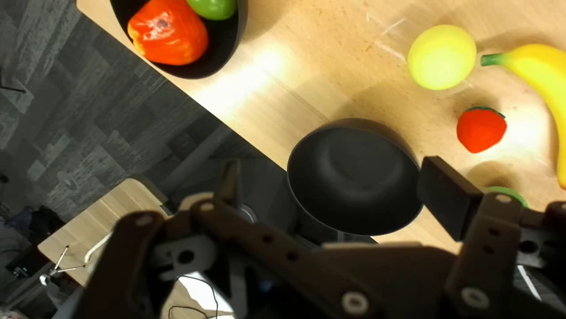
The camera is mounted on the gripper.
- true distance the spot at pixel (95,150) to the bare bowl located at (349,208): 215 cm
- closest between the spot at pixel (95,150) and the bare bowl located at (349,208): The bare bowl located at (349,208)
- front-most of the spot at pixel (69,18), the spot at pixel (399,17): The spot at pixel (399,17)
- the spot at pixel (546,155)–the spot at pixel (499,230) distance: 34 cm
